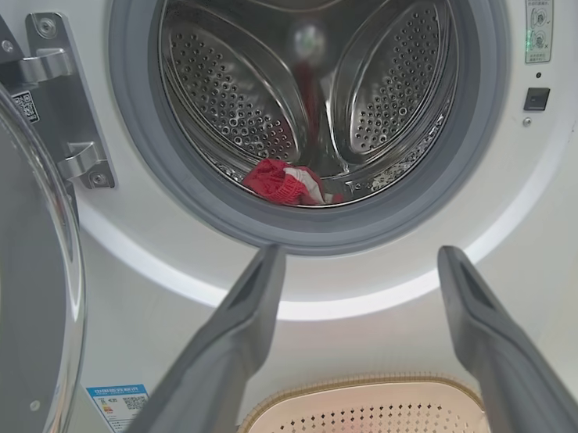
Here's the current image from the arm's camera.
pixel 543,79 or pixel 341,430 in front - Pixel 543,79
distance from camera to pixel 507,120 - 31.3 centimeters
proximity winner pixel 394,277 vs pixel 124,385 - Pixel 394,277
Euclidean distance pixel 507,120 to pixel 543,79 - 4.5 centimeters
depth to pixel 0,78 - 25.7 centimeters
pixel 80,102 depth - 32.0 centimeters
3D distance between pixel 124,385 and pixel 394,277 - 32.6 centimeters
